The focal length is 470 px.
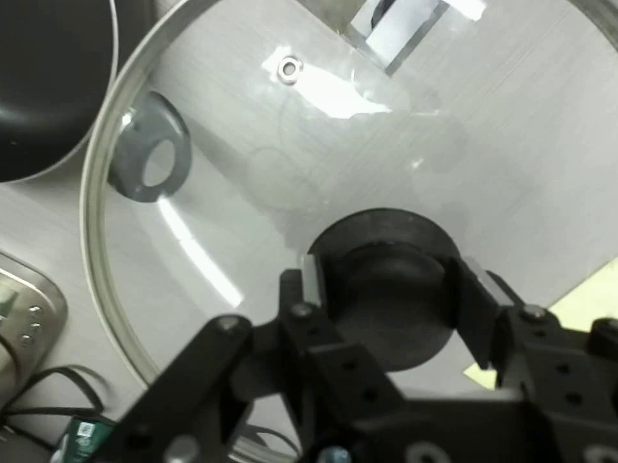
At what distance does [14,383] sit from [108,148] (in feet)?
1.468

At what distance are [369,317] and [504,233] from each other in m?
0.362

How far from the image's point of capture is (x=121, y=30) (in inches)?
12.94

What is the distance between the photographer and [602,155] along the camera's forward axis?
0.434m

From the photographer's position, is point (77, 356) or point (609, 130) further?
point (77, 356)

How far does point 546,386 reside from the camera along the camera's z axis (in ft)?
0.305

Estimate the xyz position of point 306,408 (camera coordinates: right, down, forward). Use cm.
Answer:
(-0.1, 4.1, 11.0)

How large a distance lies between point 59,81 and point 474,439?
449mm

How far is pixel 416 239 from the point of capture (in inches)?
6.54

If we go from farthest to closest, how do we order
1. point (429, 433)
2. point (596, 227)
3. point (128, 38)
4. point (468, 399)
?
point (596, 227) > point (128, 38) > point (468, 399) > point (429, 433)

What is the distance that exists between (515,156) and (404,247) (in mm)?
327

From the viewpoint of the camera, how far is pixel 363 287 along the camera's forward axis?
6.05 inches

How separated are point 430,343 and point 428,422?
3.32 inches

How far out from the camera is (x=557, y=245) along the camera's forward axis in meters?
0.478

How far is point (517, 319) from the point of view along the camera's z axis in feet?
0.412

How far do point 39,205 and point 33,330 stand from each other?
0.144 meters

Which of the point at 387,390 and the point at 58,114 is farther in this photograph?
the point at 58,114

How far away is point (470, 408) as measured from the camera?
0.095 m

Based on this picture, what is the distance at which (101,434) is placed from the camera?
599mm

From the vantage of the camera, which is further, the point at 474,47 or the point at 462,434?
the point at 474,47

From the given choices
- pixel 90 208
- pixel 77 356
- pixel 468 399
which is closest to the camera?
pixel 468 399

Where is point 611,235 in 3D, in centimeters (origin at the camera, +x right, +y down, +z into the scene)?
(29.7, 0.4, 47.1)

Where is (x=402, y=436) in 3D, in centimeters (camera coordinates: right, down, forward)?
(1.5, 3.3, 7.6)
